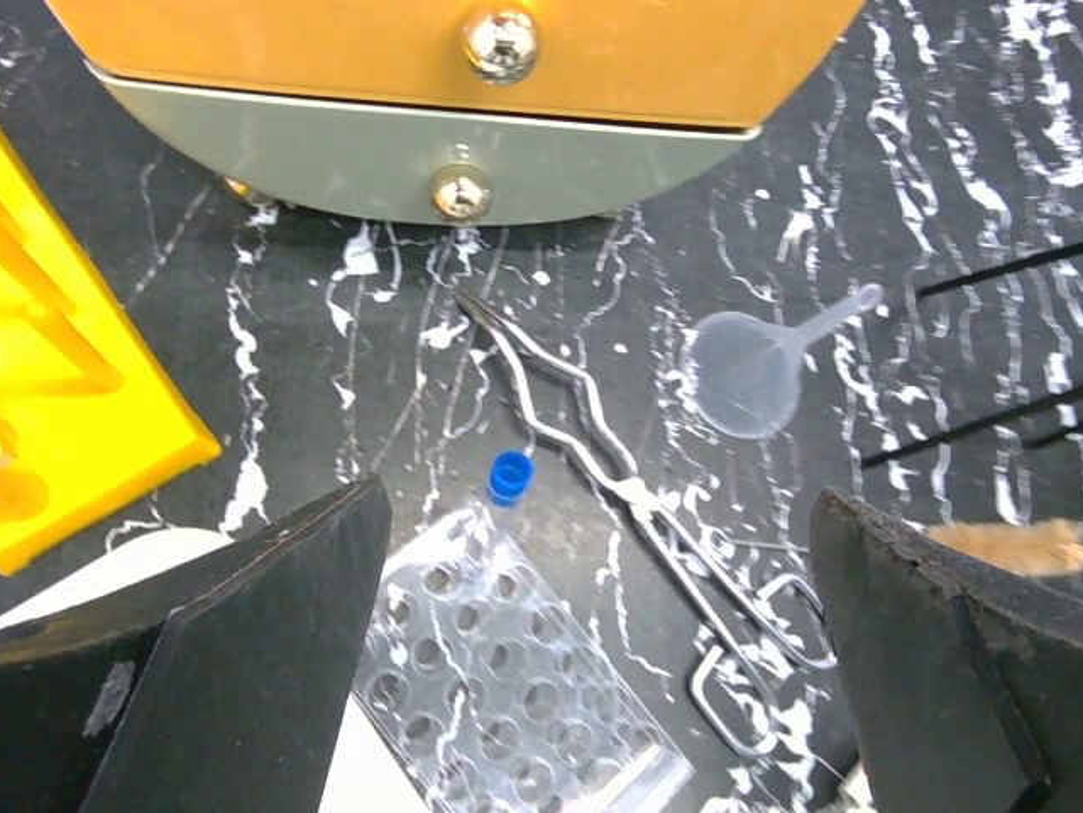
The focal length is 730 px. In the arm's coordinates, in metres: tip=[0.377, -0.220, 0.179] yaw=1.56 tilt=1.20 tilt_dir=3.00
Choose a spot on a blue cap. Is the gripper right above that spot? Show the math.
Blue cap: pixel (510, 475)
Going straight down, the gripper lands at: (474, 569)
Error right in the image ~ 0.014 m
Error up in the image ~ 0.040 m
Image right, in the arm's axes = (cos(yaw), sin(yaw)) = (cos(1.56), sin(1.56)) = (0.011, 1.000)
Image up, in the arm's axes = (-sin(yaw), cos(yaw)) = (-1.000, 0.011)
Move = error right * image right + error up * image up = 0.014 * (0.011, 1.000) + 0.040 * (-1.000, 0.011) = (-0.040, 0.014) m
New position = tip + move = (0.377, -0.220) + (-0.040, 0.014) = (0.337, -0.206) m
Distance to move = sqrt((-0.040)**2 + 0.014**2) = 0.042 m
Lined up (within 0.02 m)? 0.042 >= 0.02, so no
